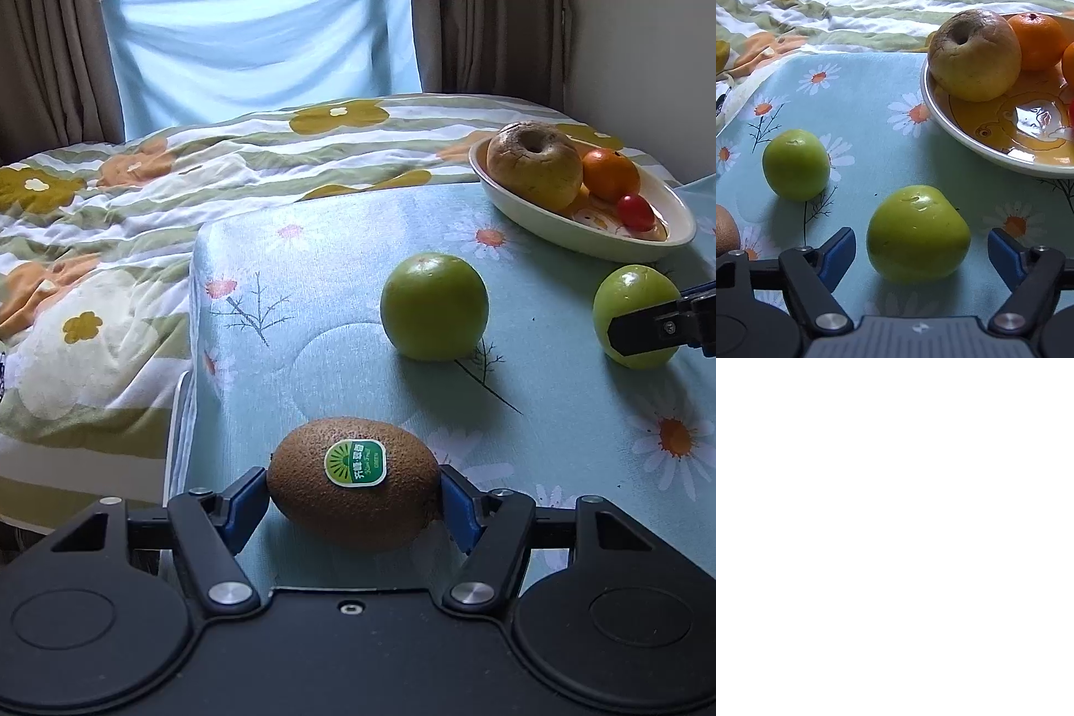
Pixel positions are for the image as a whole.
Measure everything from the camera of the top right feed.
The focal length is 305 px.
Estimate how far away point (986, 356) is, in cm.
4.7
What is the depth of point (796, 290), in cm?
6.9
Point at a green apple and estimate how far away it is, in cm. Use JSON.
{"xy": [917, 232], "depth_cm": 12.5}
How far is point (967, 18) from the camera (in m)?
0.205
